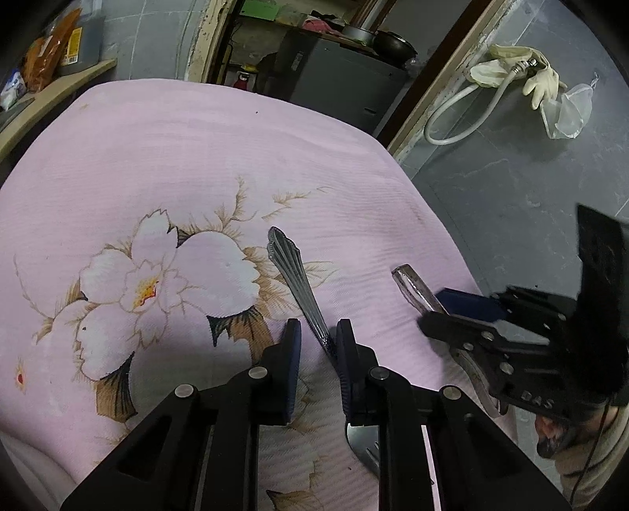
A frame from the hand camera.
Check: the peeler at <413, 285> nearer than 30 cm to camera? Yes
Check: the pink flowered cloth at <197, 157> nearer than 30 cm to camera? Yes
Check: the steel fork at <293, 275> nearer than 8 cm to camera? No
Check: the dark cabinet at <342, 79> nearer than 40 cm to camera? No
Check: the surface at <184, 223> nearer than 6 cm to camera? No
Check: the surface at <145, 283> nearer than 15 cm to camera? Yes
